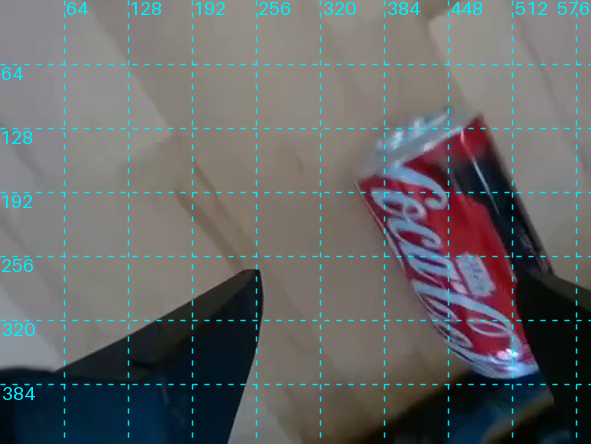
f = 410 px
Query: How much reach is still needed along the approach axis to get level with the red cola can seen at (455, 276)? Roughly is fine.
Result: 6 cm
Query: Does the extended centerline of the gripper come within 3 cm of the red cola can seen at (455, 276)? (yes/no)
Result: No
